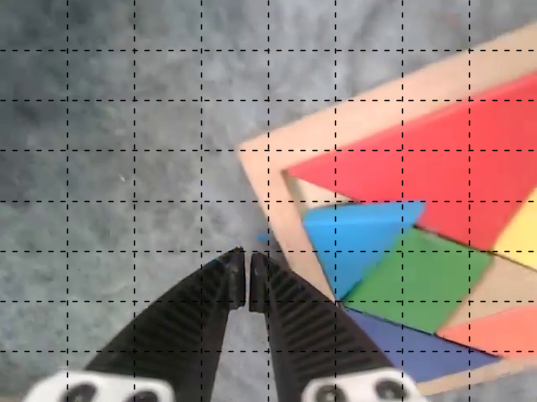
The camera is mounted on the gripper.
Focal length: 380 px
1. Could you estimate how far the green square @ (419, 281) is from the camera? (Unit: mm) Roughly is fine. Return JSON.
{"result_mm": 122}
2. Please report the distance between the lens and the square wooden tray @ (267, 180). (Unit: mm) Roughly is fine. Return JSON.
{"result_mm": 110}
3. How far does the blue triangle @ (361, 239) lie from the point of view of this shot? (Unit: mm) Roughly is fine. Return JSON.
{"result_mm": 115}
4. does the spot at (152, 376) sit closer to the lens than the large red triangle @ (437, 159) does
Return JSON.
{"result": true}
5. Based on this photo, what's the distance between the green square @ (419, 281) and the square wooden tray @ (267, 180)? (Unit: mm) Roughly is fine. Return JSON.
{"result_mm": 60}
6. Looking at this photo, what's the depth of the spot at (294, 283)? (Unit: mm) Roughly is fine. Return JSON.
{"result_mm": 110}
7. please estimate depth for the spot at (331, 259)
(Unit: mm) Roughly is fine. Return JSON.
{"result_mm": 119}
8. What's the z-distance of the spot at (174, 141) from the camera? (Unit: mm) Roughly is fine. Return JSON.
{"result_mm": 114}
